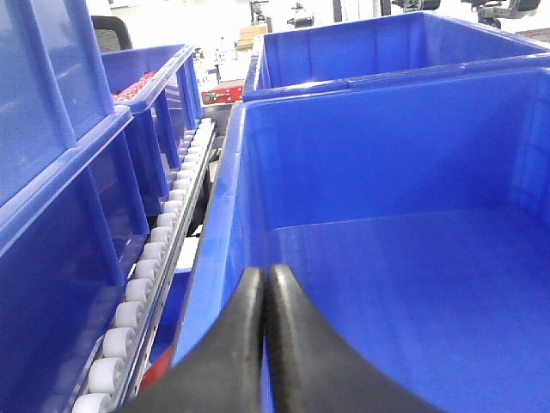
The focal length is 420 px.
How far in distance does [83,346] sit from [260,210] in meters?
0.21

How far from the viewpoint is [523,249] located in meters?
0.44

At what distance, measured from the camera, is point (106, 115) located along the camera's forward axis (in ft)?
1.52

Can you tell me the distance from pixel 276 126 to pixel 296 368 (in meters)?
0.41

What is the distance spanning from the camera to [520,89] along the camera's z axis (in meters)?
0.44

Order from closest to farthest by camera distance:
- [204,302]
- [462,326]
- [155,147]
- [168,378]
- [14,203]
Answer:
[168,378]
[204,302]
[14,203]
[462,326]
[155,147]

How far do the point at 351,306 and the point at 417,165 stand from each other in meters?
0.18

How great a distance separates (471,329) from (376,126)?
218 millimetres

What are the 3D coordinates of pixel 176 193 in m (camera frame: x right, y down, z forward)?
(-0.140, 0.008, 0.680)

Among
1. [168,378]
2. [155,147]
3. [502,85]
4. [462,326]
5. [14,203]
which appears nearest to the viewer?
[168,378]

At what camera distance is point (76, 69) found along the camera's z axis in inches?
16.57

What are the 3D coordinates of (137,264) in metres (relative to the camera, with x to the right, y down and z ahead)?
(-0.147, 0.089, 0.499)

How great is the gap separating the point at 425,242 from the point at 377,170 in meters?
0.09

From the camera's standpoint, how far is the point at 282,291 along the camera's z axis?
10.2cm

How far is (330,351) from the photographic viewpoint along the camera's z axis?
77 millimetres

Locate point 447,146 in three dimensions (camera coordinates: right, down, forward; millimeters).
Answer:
(202, -46, 473)

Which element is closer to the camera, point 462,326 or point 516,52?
point 462,326

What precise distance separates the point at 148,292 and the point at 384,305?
0.819 ft

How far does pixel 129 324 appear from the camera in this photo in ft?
1.39

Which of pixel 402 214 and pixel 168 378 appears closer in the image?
pixel 168 378

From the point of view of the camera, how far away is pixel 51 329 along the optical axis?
1.197 feet

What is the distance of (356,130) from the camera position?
0.47 m

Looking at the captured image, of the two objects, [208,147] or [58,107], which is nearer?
[58,107]
